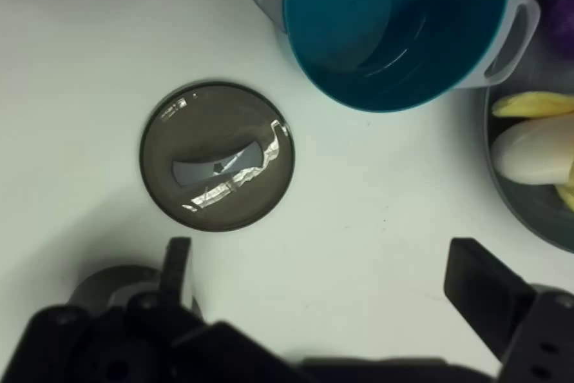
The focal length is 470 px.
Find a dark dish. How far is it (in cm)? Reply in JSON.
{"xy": [533, 208], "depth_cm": 35.1}
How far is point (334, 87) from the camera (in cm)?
29.0
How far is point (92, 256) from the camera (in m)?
0.375
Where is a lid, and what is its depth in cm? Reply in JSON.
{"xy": [216, 156], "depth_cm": 34.4}
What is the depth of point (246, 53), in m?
0.322
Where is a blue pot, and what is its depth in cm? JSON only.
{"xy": [393, 31], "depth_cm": 31.5}
